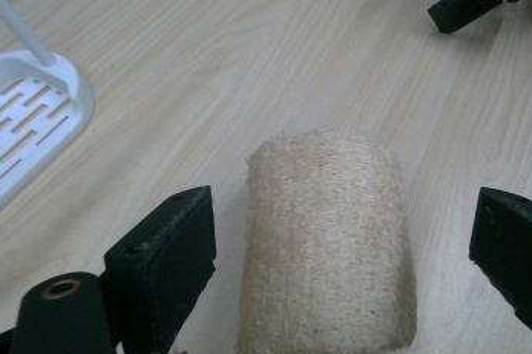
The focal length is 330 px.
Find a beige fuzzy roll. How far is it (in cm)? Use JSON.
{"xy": [328, 295], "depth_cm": 9.4}
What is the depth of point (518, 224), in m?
0.08
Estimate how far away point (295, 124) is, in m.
0.19
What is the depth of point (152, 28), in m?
0.22
